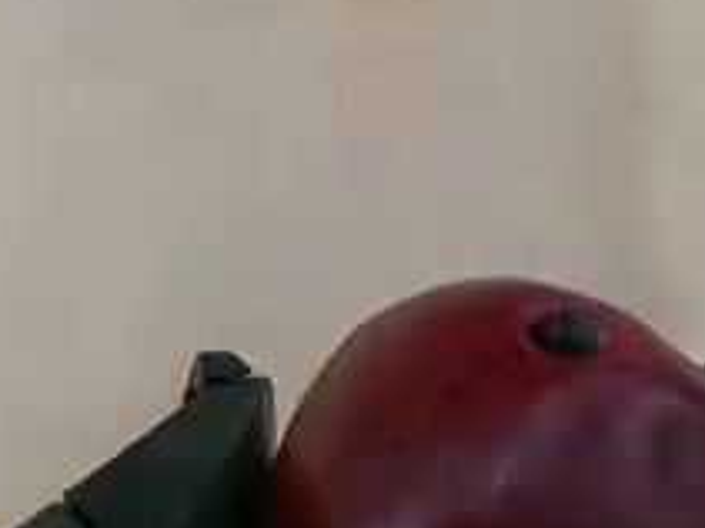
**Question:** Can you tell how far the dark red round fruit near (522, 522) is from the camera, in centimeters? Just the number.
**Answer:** 7.3

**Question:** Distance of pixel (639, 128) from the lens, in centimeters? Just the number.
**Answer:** 22.2

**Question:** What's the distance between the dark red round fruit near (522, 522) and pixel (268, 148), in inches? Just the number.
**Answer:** 5.9

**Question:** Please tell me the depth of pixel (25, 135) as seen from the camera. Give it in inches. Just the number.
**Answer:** 8.3

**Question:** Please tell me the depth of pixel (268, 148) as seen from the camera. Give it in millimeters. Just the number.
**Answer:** 214

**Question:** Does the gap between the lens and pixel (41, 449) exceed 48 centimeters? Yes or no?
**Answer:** no

